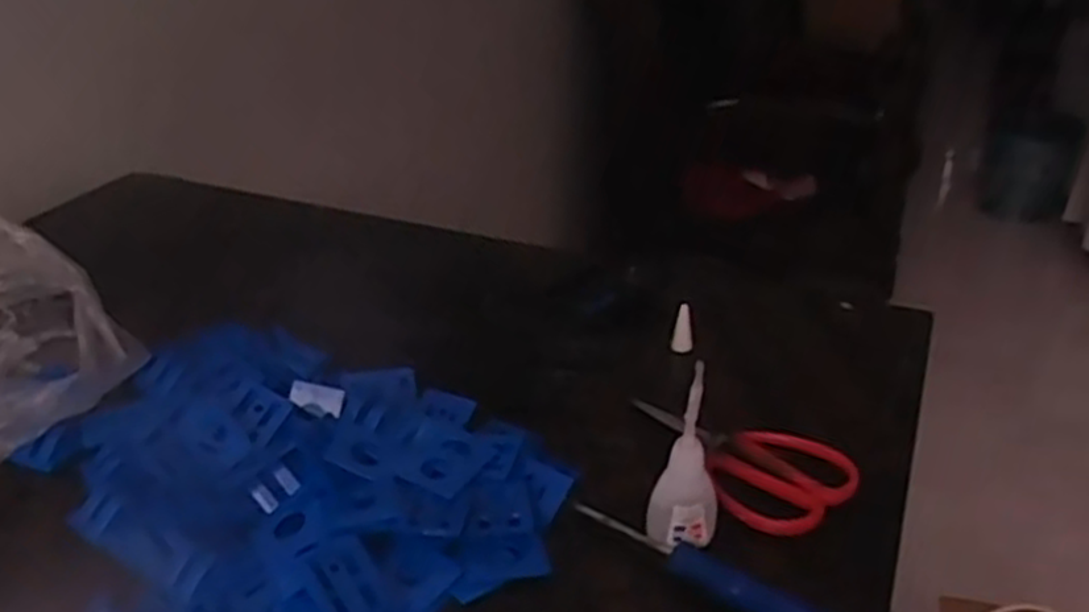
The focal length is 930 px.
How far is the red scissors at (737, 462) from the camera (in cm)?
53.1
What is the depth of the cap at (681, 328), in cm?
63.5
